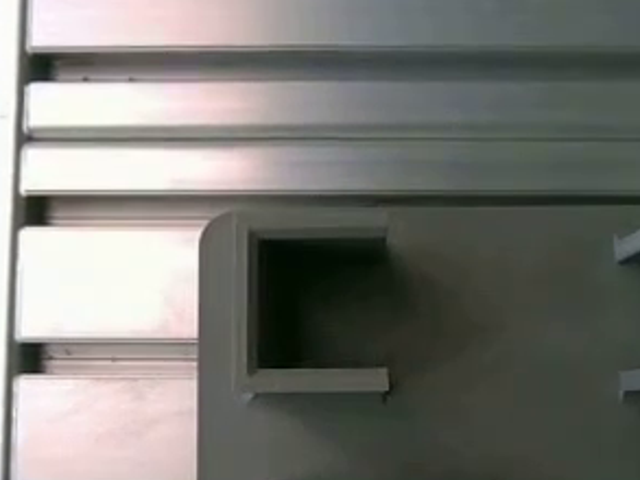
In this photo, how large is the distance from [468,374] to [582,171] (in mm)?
63

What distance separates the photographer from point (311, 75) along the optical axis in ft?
0.797

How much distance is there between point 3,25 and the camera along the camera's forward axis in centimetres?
24.6

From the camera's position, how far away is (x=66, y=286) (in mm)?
234

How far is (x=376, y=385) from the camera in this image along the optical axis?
18.2cm

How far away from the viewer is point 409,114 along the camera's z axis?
23.8cm

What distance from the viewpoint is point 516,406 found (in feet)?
0.712

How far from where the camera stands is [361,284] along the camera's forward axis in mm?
224

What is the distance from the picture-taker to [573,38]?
0.239 m

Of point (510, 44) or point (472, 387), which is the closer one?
point (472, 387)

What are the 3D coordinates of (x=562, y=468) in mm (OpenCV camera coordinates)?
(61, 58, 214)

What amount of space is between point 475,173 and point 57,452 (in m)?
0.133

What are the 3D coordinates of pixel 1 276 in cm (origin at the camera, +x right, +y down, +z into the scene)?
(-8.6, 1.0, 23.5)

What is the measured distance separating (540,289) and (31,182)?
139 millimetres

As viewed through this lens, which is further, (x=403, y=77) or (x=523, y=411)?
(x=403, y=77)

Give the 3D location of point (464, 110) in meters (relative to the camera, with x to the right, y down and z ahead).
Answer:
(0.039, -0.035, 0.238)

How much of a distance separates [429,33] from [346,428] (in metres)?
0.109

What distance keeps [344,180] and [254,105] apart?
0.106 feet

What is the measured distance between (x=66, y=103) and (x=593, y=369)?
0.517 feet

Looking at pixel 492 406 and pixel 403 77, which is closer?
pixel 492 406

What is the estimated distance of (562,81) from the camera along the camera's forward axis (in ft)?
0.783
